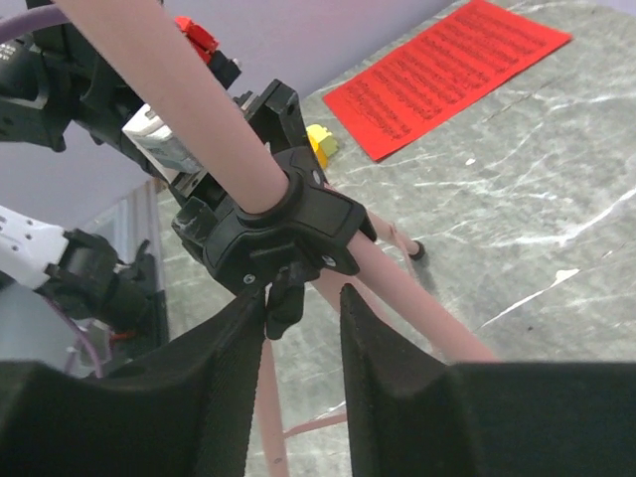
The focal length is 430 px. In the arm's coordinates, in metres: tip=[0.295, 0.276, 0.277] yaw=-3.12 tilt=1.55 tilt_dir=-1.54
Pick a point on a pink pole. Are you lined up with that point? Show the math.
Pink pole: pixel (188, 94)
Where the gripper would land if lowered vertically: (459, 452)
Gap right in the picture ~ -0.004 m
Gap up in the picture ~ 0.031 m
Picture right, in the arm's axes = (cos(yaw), sin(yaw)) = (cos(-3.12), sin(-3.12)) = (-1.000, -0.022)
Picture up, in the arm's axes = (-sin(yaw), cos(yaw)) = (0.022, -1.000)
Move = gap right * picture right + gap up * picture up = -0.004 * (-1.000, -0.022) + 0.031 * (0.022, -1.000) = (0.005, -0.031) m
New position = tip + move = (0.295, 0.276) + (0.005, -0.031) = (0.300, 0.245) m
Distance to move = sqrt(0.005**2 + (-0.031)**2) = 0.031 m
Lined up (within 0.02 m)? 0.031 >= 0.02, so no
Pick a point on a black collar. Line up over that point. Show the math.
Black collar: pixel (281, 229)
Where the gripper would land if lowered vertically: (459, 452)
Gap right in the picture ~ 0.002 m
Gap up in the picture ~ 0.012 m
Picture right, in the arm's axes = (cos(yaw), sin(yaw)) = (cos(-3.12), sin(-3.12)) = (-1.000, -0.022)
Picture up, in the arm's axes = (-sin(yaw), cos(yaw)) = (0.022, -1.000)
Move = gap right * picture right + gap up * picture up = 0.002 * (-1.000, -0.022) + 0.012 * (0.022, -1.000) = (-0.002, -0.012) m
New position = tip + move = (0.295, 0.276) + (-0.002, -0.012) = (0.293, 0.264) m
Distance to move = sqrt((-0.002)**2 + (-0.012)**2) = 0.012 m
Lined up to begin with (within 0.02 m)? 0.012 < 0.02, so yes
